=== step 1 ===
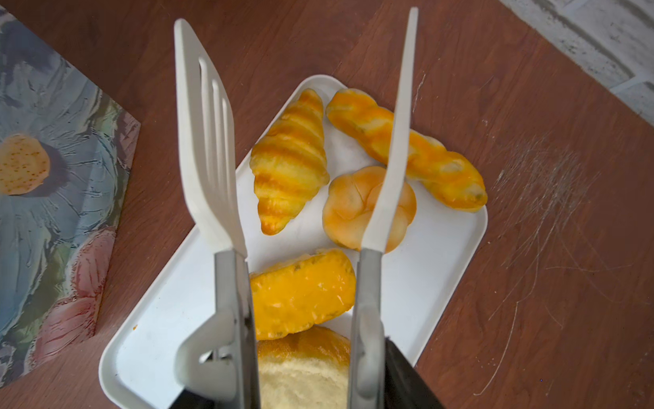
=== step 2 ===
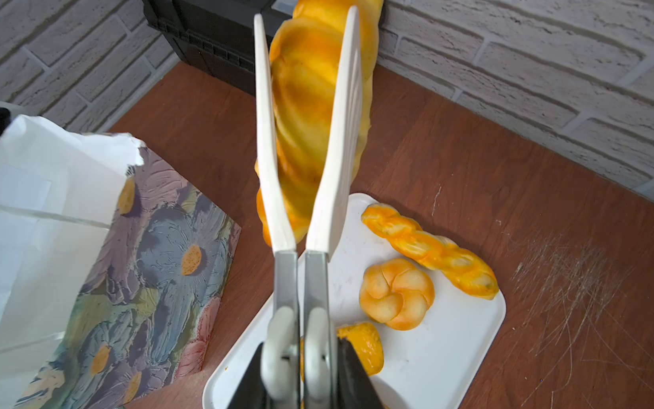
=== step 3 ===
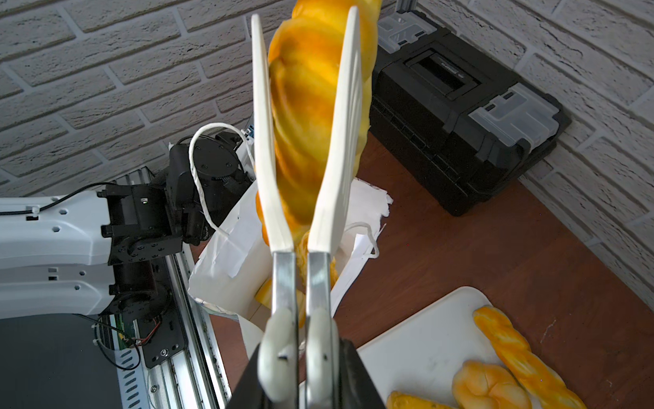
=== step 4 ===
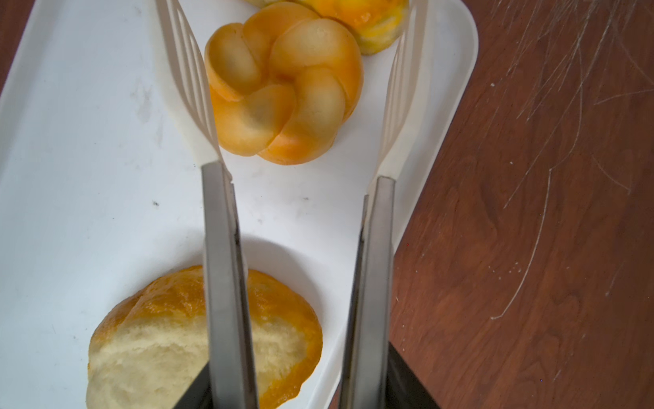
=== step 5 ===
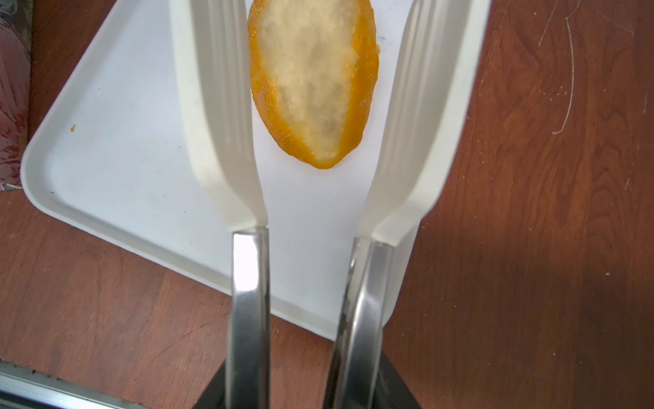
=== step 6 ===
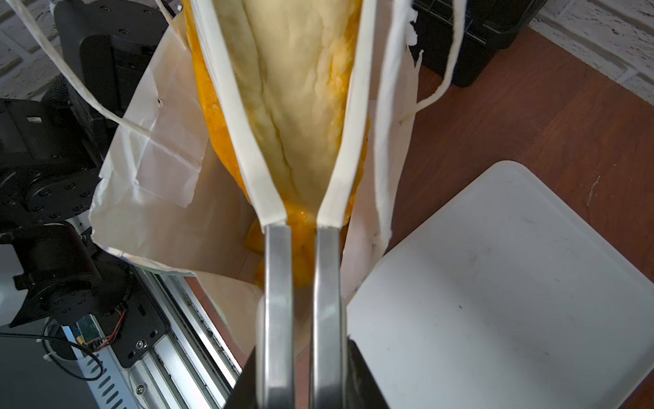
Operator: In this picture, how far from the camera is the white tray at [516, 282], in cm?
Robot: 36.9 cm
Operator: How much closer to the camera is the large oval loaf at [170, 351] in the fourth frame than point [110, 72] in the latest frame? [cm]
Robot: 3.6 cm
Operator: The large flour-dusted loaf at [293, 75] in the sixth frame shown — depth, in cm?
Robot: 8.2 cm
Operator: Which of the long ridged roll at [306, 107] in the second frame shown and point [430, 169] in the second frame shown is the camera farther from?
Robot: point [430, 169] in the second frame shown
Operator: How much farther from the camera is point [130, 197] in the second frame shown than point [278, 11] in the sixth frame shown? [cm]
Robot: 11.6 cm
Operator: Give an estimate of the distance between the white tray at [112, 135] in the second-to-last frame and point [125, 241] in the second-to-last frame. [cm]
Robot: 7.3 cm
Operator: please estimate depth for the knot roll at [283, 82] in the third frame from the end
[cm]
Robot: 15.0 cm
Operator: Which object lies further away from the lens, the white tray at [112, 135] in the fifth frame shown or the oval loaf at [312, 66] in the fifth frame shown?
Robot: the white tray
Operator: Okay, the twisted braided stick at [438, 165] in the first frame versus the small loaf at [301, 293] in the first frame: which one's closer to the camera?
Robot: the small loaf
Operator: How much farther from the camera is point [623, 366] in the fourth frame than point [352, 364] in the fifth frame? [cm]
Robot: 17.1 cm
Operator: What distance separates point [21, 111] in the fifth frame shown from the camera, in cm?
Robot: 16.9 cm
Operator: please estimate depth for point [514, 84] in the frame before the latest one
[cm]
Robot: 24.8 cm
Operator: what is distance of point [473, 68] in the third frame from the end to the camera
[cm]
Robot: 19.0 cm
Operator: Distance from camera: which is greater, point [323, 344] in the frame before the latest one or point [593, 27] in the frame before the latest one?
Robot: point [593, 27] in the frame before the latest one
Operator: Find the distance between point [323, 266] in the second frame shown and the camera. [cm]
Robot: 7.8 cm
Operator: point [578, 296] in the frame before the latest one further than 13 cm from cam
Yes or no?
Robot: yes
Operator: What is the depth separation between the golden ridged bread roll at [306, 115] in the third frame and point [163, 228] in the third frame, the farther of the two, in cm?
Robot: 17.6 cm
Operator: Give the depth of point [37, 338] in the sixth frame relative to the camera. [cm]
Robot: 32.0 cm
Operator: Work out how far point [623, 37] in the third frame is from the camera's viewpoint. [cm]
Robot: 41.2 cm
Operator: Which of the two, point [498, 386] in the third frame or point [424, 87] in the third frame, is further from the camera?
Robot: point [424, 87] in the third frame
